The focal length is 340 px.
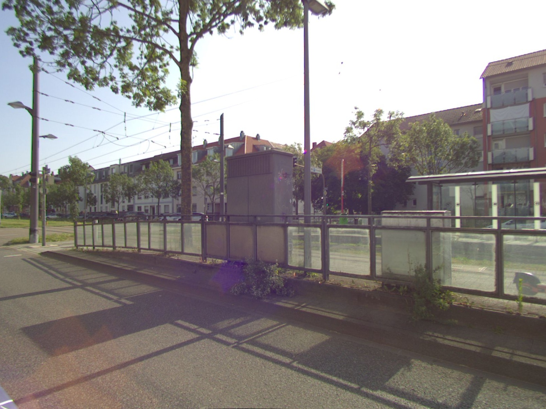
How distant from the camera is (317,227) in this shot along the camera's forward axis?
5.23 m

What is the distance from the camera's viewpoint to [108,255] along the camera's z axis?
9287 millimetres

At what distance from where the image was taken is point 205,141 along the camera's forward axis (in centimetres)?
6337

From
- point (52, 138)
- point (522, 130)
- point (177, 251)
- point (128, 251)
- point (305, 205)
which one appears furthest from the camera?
point (522, 130)

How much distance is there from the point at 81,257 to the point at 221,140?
174ft

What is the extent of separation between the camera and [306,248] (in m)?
5.44

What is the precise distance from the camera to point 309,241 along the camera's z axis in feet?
17.9

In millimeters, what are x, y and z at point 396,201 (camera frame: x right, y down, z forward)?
(15774, -382, 45223)

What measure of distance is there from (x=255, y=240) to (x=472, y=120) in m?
41.5

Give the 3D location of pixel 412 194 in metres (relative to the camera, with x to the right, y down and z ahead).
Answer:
(16.01, -1.18, 40.72)

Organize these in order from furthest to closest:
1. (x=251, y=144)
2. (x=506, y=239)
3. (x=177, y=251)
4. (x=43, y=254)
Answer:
(x=251, y=144) → (x=43, y=254) → (x=177, y=251) → (x=506, y=239)

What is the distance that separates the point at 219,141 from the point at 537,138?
1733 inches

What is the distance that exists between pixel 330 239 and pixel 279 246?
975 mm

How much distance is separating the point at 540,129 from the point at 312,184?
35.6 meters

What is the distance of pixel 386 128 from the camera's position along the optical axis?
18.5 m

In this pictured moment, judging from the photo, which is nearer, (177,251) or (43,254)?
(177,251)

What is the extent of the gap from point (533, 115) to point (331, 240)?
36.2 metres

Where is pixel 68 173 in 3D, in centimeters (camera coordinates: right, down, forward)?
(-2538, -377, 4061)

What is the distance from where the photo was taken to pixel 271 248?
5789 mm

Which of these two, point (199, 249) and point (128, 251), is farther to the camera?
point (128, 251)

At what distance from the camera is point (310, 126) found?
217 inches

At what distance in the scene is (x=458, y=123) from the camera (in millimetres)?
40450

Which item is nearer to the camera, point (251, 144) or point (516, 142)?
point (516, 142)
